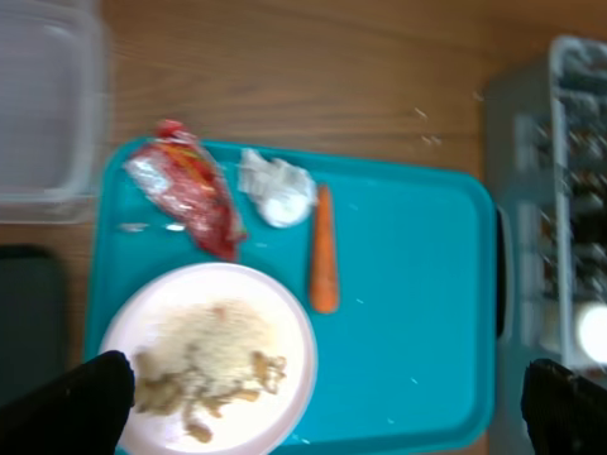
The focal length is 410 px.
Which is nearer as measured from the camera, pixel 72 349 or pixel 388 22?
pixel 72 349

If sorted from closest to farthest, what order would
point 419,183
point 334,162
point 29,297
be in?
point 29,297 → point 334,162 → point 419,183

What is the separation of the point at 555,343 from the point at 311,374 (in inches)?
9.59

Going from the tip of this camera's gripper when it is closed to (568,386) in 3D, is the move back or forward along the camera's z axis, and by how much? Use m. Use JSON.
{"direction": "back", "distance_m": 0.020}

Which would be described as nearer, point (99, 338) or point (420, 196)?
point (99, 338)

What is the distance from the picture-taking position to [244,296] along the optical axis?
0.389 m

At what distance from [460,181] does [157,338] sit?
1.174 ft

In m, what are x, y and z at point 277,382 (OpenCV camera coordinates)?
(-0.024, 0.146, 0.388)

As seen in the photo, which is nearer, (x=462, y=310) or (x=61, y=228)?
(x=61, y=228)

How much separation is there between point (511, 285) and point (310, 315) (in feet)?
0.738

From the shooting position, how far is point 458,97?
48.7 centimetres

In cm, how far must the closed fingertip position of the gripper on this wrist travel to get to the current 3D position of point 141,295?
30.4

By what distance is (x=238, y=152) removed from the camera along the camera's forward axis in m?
0.397

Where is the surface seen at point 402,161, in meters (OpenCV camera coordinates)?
(0.113, -0.075, 0.460)

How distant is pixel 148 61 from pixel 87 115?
0.251 feet

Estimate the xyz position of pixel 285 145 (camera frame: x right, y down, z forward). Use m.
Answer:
(-0.018, -0.084, 0.425)

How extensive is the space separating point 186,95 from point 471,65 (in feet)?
1.120

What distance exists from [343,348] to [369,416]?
0.078 m

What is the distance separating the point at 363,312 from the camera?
1.410 feet

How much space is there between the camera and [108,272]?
367mm

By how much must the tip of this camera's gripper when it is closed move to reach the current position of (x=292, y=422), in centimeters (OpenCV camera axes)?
(-1.4, 14.8, 28.8)

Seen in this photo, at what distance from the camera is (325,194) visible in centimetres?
41.6

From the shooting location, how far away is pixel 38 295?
354mm

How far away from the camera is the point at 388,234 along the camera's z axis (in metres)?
0.445

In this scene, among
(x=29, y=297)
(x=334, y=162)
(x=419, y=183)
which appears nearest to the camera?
(x=29, y=297)

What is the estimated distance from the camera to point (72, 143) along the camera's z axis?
37.0cm

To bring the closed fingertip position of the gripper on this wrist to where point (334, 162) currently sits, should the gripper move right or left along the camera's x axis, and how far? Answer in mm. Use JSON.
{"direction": "right", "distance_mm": 28}
